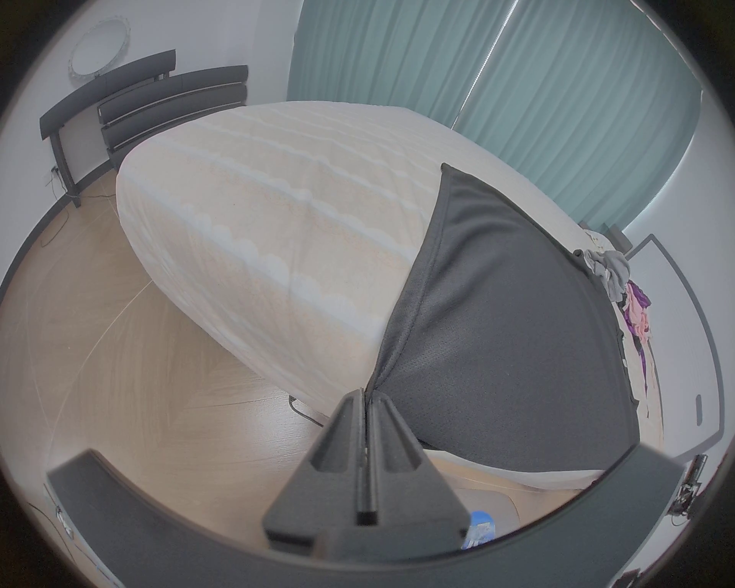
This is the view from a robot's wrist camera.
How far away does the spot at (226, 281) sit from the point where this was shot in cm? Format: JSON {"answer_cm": 14.0}
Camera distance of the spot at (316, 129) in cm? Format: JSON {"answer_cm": 28.8}
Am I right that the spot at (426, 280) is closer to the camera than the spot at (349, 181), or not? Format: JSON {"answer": true}
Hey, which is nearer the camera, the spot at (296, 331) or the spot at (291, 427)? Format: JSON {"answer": "spot at (296, 331)"}
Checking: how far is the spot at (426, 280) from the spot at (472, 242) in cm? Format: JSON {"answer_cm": 8.7}
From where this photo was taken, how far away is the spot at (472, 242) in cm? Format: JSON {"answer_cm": 18.8}
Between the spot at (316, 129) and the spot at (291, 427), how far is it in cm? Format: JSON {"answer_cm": 62.5}
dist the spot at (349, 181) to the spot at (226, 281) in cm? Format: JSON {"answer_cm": 16.6}
